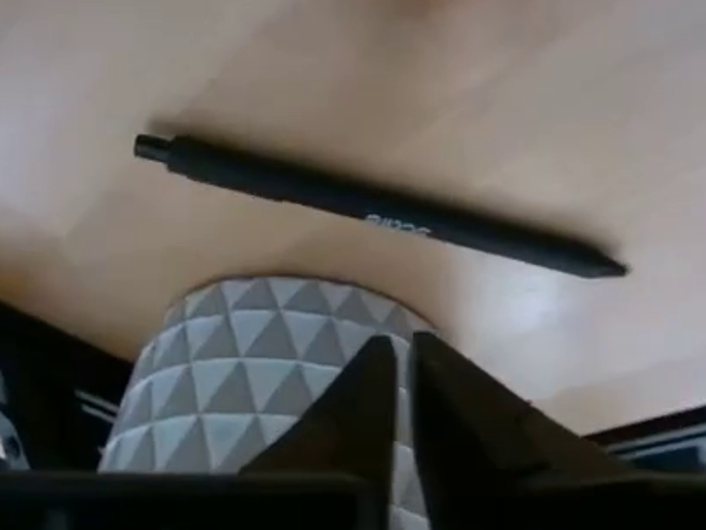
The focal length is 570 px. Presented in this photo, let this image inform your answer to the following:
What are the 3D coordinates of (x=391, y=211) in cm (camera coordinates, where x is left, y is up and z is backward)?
(-1.2, 1.6, -17.3)

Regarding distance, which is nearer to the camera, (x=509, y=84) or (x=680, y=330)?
(x=509, y=84)

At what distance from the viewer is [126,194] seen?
0.592ft

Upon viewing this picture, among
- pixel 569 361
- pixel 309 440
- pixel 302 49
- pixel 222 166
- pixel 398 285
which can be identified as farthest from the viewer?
pixel 569 361

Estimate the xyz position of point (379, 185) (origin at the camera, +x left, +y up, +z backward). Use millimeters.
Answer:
(-8, 24, -173)

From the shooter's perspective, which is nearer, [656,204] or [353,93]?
[353,93]

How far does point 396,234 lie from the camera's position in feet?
0.623

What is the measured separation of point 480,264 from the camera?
200 millimetres

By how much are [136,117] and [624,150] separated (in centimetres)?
13.8

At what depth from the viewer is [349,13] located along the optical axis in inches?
5.20

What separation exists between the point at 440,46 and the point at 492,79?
0.056 feet

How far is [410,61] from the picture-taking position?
14.1 cm

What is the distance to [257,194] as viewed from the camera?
0.172 meters

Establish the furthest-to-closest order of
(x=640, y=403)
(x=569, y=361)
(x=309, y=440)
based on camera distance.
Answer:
(x=640, y=403) > (x=569, y=361) > (x=309, y=440)

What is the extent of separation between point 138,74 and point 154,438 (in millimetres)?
101

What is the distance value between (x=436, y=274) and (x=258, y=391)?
0.258 ft

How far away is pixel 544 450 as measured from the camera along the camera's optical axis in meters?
0.063

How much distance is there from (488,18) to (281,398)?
114mm

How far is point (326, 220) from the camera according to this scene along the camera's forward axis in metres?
0.187

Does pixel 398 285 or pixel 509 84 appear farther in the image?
pixel 398 285

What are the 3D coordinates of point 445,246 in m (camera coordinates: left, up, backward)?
(-0.031, 0.006, -0.194)

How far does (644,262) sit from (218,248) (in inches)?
5.82

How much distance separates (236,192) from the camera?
7.01 inches
